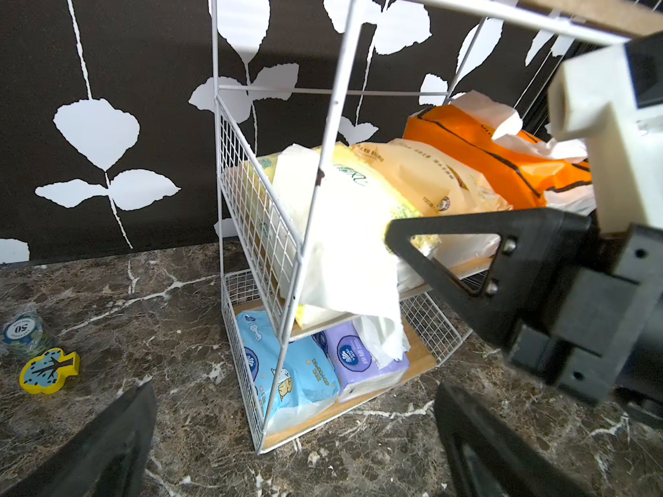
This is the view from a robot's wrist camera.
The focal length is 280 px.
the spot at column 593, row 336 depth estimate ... 4.5 in
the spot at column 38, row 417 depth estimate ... 11.3 in
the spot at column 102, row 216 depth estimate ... 17.1 in
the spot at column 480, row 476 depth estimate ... 3.4 in
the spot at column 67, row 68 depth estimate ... 11.8 in
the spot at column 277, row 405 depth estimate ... 12.4 in
